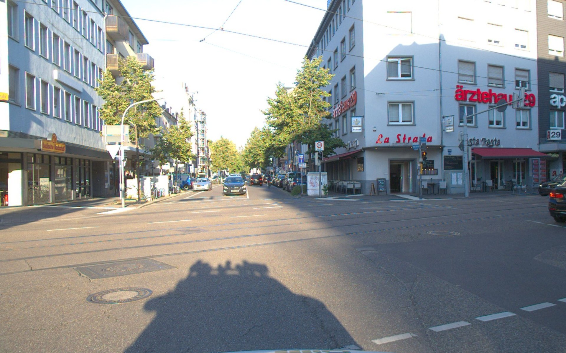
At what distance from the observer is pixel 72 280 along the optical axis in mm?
6763

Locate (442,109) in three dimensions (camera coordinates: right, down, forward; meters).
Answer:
(11.16, -4.38, 34.34)

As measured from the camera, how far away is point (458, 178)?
34.4 meters

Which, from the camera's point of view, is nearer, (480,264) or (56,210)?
(480,264)

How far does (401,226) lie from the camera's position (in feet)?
43.2

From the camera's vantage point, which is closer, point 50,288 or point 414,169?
point 50,288

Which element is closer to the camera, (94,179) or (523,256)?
(523,256)

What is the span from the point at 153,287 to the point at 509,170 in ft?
122

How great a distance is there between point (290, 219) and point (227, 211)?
4.99 meters

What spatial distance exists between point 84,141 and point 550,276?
1265 inches

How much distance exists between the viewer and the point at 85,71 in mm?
33737

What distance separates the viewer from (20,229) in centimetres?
1479

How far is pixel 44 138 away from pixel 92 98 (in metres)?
9.34

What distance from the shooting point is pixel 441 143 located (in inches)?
1353

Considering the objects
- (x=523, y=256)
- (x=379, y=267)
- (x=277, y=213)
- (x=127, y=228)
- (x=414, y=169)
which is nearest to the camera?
(x=379, y=267)

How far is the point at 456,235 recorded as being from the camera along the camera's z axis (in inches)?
435

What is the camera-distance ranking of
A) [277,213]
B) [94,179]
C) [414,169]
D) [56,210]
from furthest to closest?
[94,179]
[414,169]
[56,210]
[277,213]

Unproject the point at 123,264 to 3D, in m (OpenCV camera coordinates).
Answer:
(-2.76, 1.46, 8.01)

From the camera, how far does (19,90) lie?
2380 cm

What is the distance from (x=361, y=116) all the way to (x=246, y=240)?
2475cm

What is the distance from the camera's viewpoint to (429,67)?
3416cm

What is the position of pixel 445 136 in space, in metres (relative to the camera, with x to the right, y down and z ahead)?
(11.47, -2.58, 34.58)

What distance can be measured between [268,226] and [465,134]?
69.6 ft
